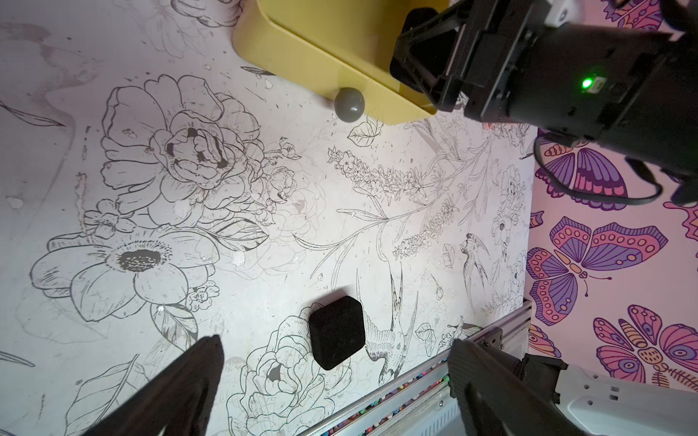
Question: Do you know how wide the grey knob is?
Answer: The true width of the grey knob is 0.027 m.

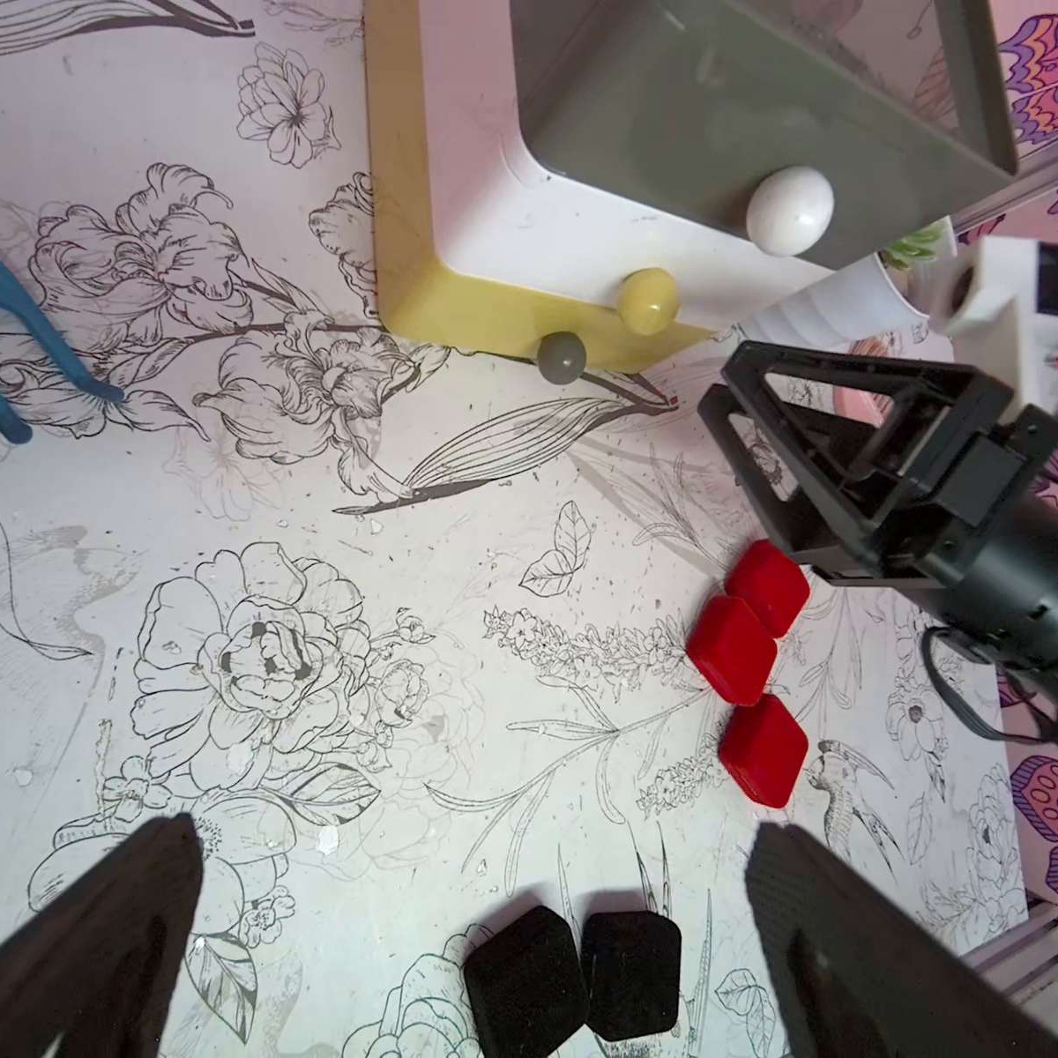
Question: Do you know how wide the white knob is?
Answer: The true width of the white knob is 0.030 m.

